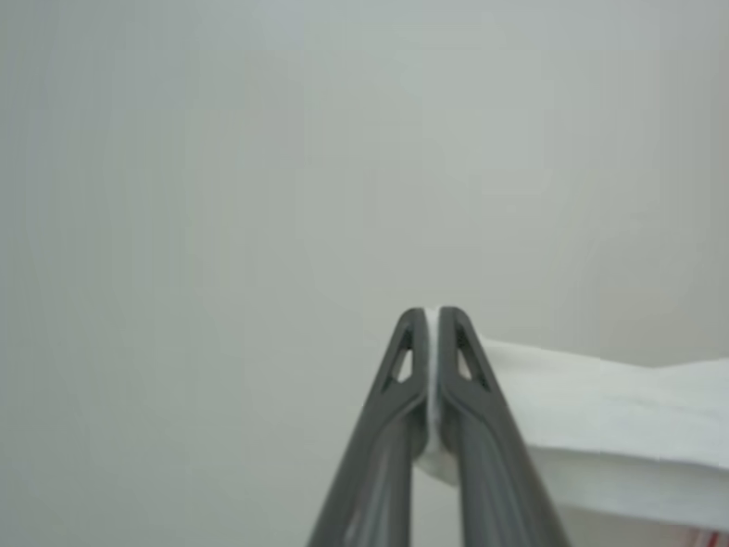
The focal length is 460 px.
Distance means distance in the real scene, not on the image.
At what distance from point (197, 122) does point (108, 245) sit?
133 millimetres

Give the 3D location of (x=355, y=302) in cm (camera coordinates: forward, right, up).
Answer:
(44.1, -0.8, -2.7)

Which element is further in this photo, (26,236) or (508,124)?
(508,124)

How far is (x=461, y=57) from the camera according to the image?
486mm

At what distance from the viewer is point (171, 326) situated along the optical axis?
41.6cm

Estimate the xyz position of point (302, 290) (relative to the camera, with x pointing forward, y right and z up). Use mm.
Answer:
(434, -56, -15)

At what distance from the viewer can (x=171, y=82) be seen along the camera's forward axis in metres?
0.43

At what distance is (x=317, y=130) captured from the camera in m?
0.45

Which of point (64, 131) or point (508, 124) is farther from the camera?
point (508, 124)

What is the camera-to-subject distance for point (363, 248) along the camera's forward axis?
1.464ft

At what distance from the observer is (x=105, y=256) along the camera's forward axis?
413 mm

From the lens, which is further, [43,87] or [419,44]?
[419,44]

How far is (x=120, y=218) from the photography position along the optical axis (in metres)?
0.42

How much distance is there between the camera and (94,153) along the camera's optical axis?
419 mm

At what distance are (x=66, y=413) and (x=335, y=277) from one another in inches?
9.49

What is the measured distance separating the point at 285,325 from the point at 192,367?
8.4 cm

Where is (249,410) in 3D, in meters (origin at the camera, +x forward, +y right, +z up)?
(0.420, -0.099, -0.119)

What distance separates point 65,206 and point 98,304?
0.289ft

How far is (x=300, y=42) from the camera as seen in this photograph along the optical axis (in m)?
0.46

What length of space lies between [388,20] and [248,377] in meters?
0.39

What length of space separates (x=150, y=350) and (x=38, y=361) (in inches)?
3.28
